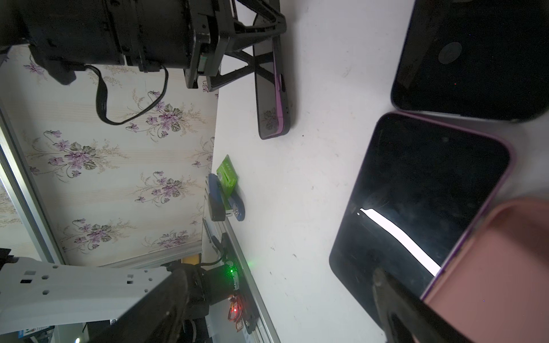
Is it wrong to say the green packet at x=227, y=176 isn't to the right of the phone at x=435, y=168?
no
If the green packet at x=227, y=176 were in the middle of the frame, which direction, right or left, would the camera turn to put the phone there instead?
right
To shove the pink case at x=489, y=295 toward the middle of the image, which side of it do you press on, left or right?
right
